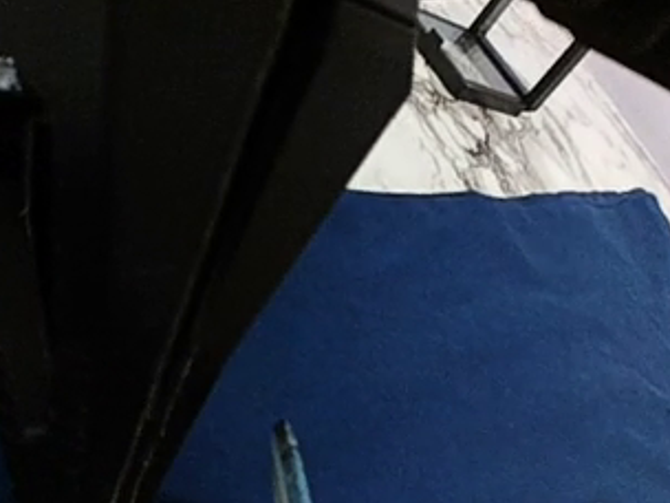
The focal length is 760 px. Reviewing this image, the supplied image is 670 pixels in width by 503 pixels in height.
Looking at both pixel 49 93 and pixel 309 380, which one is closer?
pixel 49 93

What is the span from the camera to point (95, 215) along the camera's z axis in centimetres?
7.2

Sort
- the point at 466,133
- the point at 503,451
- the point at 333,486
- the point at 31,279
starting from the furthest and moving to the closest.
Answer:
the point at 466,133 > the point at 503,451 > the point at 333,486 > the point at 31,279

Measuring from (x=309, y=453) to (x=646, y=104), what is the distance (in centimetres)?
61.7

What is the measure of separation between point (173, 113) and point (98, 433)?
40mm

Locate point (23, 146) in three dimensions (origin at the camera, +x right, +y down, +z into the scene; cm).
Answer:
(-4.5, -1.6, 10.4)

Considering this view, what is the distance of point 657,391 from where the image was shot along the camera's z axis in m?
0.313

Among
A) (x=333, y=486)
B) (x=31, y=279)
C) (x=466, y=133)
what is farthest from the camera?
(x=466, y=133)

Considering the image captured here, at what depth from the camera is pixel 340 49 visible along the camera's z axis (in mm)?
83

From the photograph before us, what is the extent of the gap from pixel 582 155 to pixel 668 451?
0.241 m

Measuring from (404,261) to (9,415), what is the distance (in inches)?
6.36

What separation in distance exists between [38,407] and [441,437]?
5.00 inches

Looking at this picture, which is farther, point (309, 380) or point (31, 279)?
point (309, 380)

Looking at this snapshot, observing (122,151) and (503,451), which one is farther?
(503,451)

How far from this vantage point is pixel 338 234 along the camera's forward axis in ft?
0.752

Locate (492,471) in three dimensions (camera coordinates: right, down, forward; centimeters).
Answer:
(4.5, 6.1, 20.4)

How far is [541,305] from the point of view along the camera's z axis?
0.285 metres

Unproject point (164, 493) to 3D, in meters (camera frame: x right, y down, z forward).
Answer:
(-0.032, 0.046, 0.136)

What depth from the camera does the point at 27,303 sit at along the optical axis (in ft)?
0.328

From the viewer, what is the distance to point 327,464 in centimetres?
16.8

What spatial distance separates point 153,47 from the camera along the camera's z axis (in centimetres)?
6.4

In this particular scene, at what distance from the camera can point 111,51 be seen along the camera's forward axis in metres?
0.062

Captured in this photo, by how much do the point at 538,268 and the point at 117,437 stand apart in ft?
0.805
